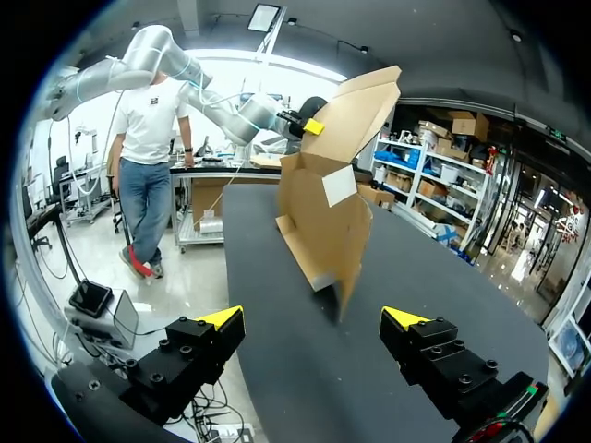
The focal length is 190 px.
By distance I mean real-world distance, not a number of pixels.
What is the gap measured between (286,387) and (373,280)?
0.250 metres

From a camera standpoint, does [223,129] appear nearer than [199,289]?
Yes

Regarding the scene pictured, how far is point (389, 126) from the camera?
3.370 m

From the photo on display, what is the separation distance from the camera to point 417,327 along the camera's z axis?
0.230ft

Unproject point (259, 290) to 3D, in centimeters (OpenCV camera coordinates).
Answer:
(-7.2, 7.9, 27.1)

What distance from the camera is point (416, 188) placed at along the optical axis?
2724 millimetres

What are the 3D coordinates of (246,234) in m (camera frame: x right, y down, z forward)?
(-0.138, -0.003, 0.409)

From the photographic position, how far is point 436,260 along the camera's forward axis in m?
0.475

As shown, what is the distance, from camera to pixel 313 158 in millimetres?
304

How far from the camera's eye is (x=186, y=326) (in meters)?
0.066

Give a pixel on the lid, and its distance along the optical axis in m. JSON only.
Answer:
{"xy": [355, 115], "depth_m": 0.226}

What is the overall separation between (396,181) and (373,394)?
3492mm

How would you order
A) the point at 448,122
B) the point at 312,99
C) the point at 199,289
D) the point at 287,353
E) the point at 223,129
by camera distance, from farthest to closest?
the point at 448,122 → the point at 199,289 → the point at 223,129 → the point at 312,99 → the point at 287,353

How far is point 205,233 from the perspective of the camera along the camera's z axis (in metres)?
1.576

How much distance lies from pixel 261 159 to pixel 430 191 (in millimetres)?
2423

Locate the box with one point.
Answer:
[323,221]

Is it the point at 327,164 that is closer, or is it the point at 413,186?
the point at 327,164

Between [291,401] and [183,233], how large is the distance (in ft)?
5.918

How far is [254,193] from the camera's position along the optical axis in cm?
70.6
